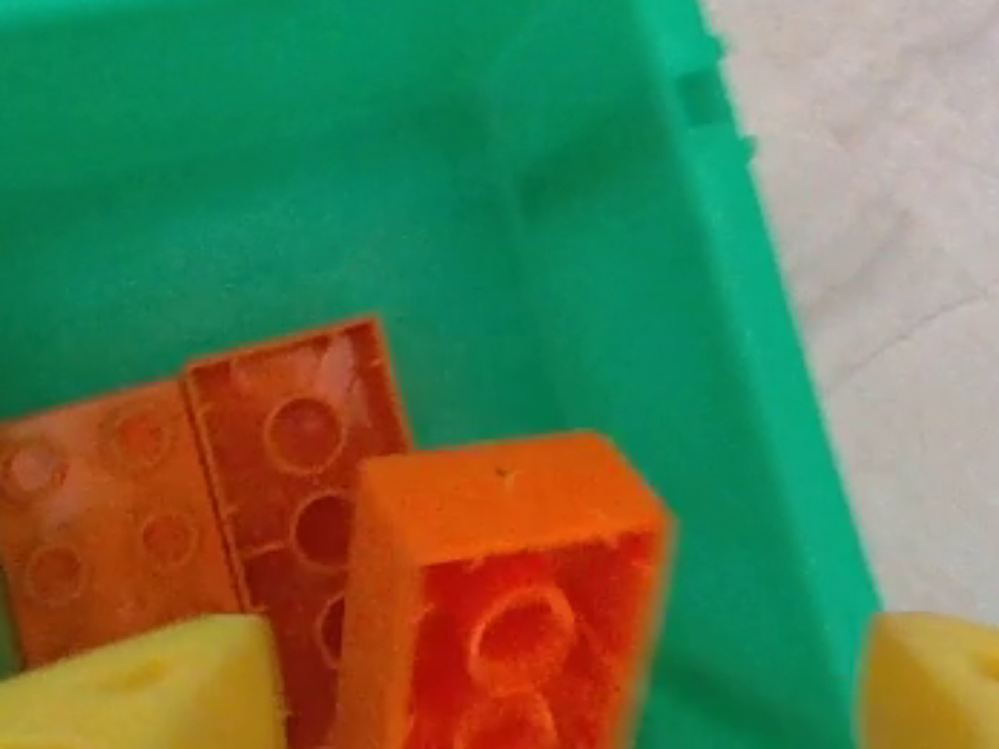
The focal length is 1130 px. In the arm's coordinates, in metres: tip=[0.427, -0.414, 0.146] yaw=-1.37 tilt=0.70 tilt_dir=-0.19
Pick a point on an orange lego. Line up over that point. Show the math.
Orange lego: at (495, 690)
Where the gripper would land: (529, 652)
Offset right in the picture: about -0.003 m
Offset up in the picture: about -0.005 m
Picture right, in the arm's axes = (cos(yaw), sin(yaw)) = (cos(-1.37), sin(-1.37)) = (0.199, -0.980)
Picture up, in the arm's axes = (-sin(yaw), cos(yaw)) = (0.980, 0.199)
Move = offset right * picture right + offset up * picture up = -0.003 * (0.199, -0.980) + (-0.005) * (0.980, 0.199) = (-0.005, 0.002) m
New position = tip + move = (0.427, -0.414) + (-0.005, 0.002) = (0.422, -0.412) m
Distance to move = sqrt((-0.005)^2 + 0.002^2) = 0.005 m
Lined up already (within 0.02 m)? 0.005 < 0.02, so yes
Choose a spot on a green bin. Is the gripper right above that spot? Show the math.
Green bin: at (231, 130)
Where the gripper would land: (529, 652)
Offset right in the picture: about -0.027 m
Offset up in the picture: about 0.072 m
Picture right, in the arm's axes = (cos(yaw), sin(yaw)) = (cos(-1.37), sin(-1.37)) = (0.199, -0.980)
Picture up, in the arm's axes = (-sin(yaw), cos(yaw)) = (0.980, 0.199)
Move = offset right * picture right + offset up * picture up = -0.027 * (0.199, -0.980) + 0.072 * (0.980, 0.199) = (0.065, 0.041) m
New position = tip + move = (0.427, -0.414) + (0.065, 0.041) = (0.492, -0.373) m
Distance to move = sqrt(0.065^2 + 0.041^2) = 0.077 m
Lined up (within 0.02 m)? 0.077 >= 0.02, so no
